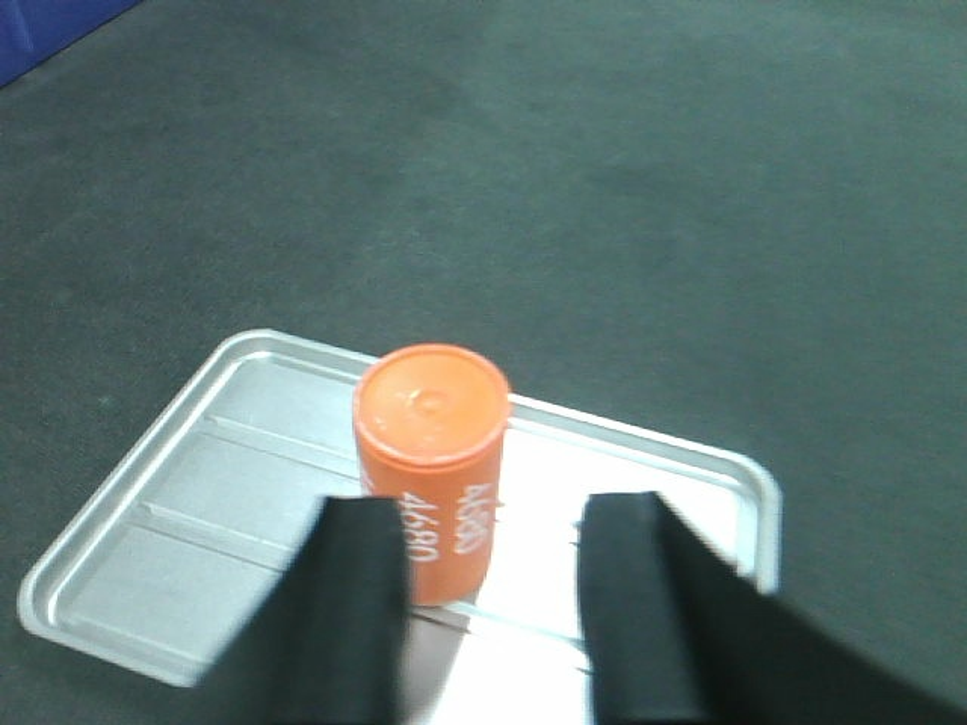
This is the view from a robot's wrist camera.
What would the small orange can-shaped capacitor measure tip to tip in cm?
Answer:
8.8cm
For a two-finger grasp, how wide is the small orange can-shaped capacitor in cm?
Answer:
4.0cm
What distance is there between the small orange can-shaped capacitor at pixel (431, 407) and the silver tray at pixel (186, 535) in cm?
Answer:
11.8cm
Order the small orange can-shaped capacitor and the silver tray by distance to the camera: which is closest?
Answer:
The small orange can-shaped capacitor
